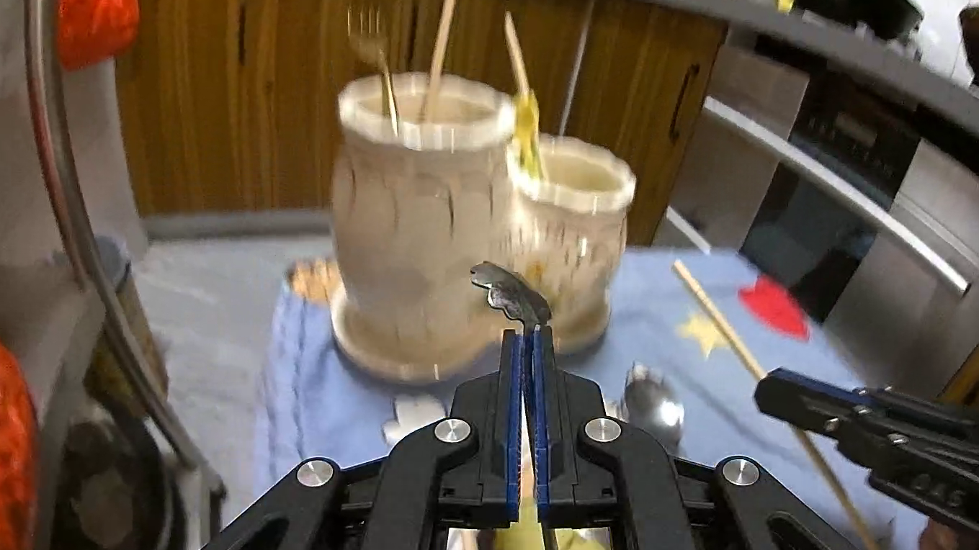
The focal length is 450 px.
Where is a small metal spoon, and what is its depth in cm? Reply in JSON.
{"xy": [651, 404], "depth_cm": 25.6}
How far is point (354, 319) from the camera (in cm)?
24.6
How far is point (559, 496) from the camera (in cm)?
6.7
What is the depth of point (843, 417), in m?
0.129
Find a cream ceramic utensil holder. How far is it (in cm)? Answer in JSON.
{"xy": [423, 196], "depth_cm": 18.0}
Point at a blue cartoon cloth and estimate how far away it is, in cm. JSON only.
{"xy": [327, 407], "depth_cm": 21.3}
